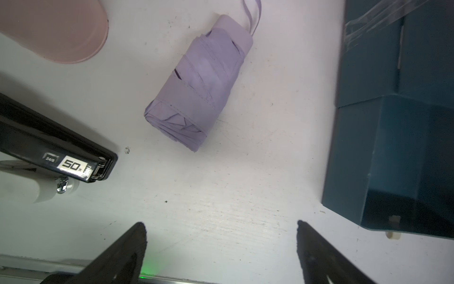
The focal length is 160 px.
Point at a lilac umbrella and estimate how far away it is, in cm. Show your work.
Location: (183, 111)
Endpoints: (185, 54), (232, 86)
Apparent size = sqrt((232 - 185)^2 + (86 - 54)^2) = 57 px
Real size ≈ 6.4 cm
Depth = focal length * real size / apparent size = 160 * 6.4 / 57 = 18.0 cm
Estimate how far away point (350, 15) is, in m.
0.244
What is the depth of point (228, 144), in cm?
22.2
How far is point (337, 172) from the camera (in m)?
0.233
